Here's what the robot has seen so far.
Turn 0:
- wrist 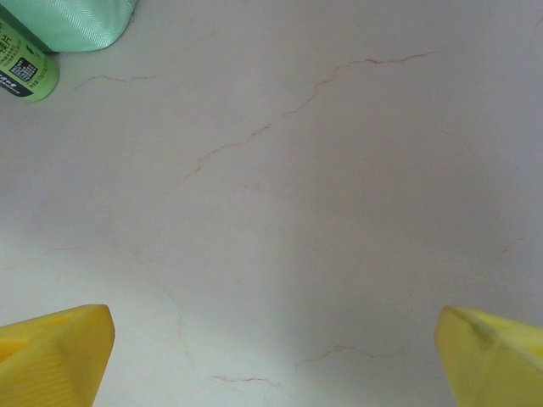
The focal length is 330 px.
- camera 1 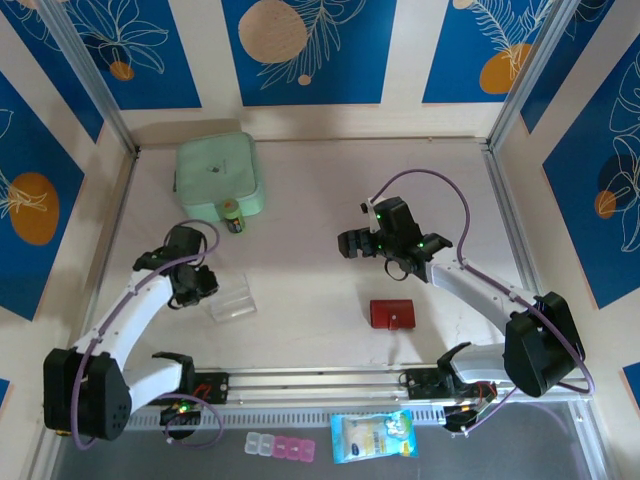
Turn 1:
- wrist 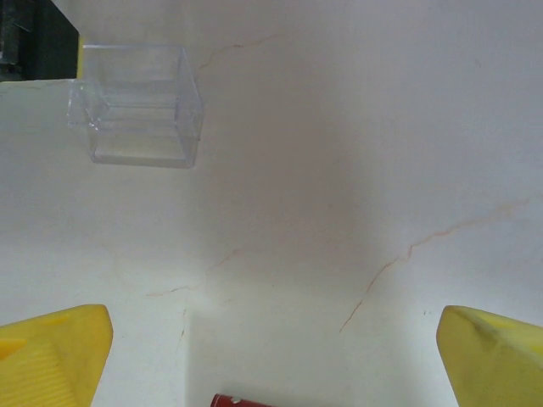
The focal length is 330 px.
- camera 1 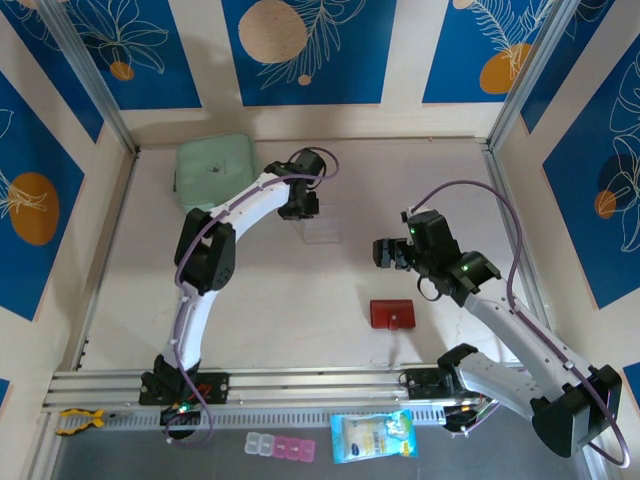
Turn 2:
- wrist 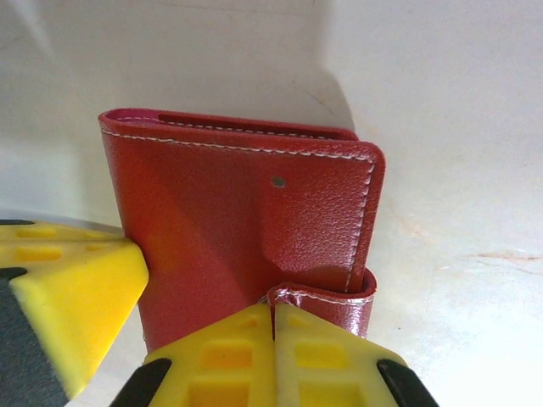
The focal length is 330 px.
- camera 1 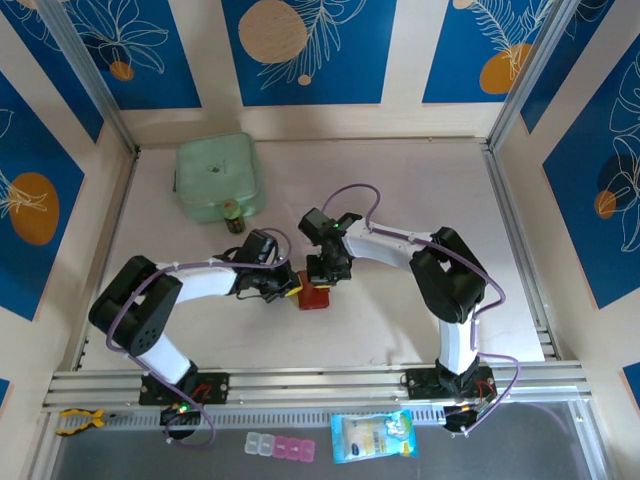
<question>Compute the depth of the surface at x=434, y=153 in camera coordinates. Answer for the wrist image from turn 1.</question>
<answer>27.7 centimetres</answer>
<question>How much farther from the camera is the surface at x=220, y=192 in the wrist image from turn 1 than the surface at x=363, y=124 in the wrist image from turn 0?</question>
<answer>5.0 centimetres</answer>
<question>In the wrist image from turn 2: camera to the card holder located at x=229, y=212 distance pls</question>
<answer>8.9 centimetres</answer>
